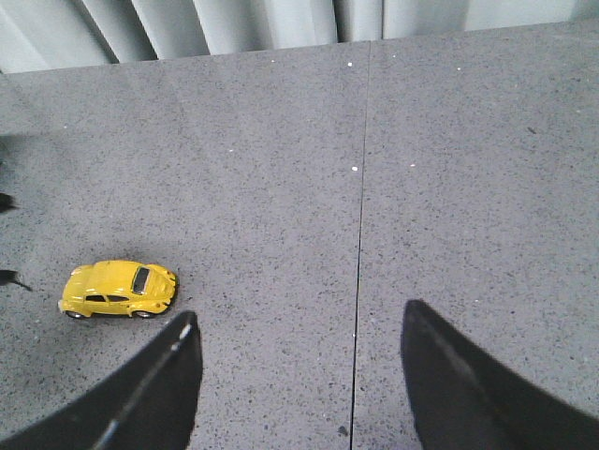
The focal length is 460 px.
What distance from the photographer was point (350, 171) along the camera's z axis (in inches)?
18.86

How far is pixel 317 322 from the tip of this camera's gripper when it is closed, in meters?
0.272

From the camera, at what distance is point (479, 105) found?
0.503m

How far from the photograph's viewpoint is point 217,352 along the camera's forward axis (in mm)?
381

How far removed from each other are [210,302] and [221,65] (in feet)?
1.209

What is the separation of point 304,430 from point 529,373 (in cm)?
16.4

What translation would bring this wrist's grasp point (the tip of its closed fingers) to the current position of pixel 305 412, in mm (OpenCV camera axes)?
(4, 113, 223)

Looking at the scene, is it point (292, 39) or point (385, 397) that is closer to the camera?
point (385, 397)

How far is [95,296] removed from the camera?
40.1 centimetres

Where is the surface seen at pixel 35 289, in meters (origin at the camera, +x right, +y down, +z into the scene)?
(-0.258, 0.074, 0.459)

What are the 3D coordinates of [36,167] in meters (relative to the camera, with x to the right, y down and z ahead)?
(-0.324, -0.058, 0.578)

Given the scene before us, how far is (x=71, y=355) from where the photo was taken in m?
0.405

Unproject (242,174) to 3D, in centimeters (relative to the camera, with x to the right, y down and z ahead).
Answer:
(-5.9, -4.3, 50.4)

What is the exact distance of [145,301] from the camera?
40.1cm

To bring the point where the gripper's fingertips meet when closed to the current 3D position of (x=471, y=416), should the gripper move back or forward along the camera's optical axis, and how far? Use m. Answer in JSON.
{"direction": "back", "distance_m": 0.043}

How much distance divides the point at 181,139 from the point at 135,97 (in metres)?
0.126

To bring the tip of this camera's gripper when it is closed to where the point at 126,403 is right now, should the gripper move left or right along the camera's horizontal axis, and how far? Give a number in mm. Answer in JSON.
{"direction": "left", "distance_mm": 30}

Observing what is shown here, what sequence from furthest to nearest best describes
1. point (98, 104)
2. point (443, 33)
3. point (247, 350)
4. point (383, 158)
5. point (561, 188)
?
point (98, 104) → point (443, 33) → point (383, 158) → point (561, 188) → point (247, 350)

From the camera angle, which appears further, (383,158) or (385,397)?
(383,158)

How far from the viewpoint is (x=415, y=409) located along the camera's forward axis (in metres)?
0.105

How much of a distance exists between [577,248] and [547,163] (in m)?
0.096

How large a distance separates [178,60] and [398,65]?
1.032 ft

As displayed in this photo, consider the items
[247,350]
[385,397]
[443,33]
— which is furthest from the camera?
[443,33]

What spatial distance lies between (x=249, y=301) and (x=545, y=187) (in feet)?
0.939

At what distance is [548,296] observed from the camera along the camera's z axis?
360mm

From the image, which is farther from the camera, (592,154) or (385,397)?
(592,154)

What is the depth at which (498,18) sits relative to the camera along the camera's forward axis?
0.595 meters
